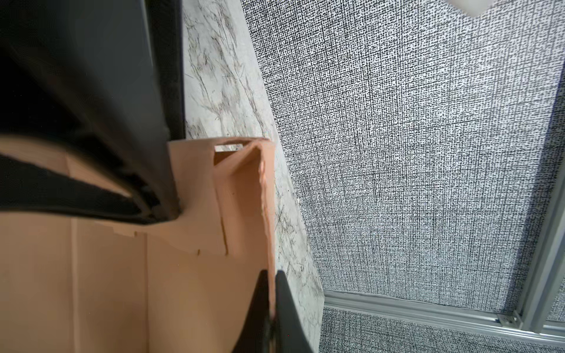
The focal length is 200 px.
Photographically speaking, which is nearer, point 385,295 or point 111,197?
point 111,197

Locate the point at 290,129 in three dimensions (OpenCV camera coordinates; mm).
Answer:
(39, -87, 455)

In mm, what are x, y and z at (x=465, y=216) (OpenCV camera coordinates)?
(413, 96, 425)

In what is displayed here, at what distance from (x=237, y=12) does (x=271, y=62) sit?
0.340 feet

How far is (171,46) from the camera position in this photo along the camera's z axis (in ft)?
0.230

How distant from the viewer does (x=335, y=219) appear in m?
0.536

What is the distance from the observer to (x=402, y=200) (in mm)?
457

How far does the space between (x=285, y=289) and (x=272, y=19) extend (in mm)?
426

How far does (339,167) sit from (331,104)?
138 millimetres

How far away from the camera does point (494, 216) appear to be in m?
0.407

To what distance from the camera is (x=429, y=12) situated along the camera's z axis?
307mm

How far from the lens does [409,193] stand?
44.5 cm

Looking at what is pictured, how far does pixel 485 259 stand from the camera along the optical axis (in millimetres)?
452

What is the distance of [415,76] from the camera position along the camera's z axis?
0.348m

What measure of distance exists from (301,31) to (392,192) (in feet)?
1.232

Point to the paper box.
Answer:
[189, 275]

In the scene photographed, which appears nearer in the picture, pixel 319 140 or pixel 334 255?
pixel 319 140

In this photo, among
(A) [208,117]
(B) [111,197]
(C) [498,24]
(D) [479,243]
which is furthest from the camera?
(D) [479,243]
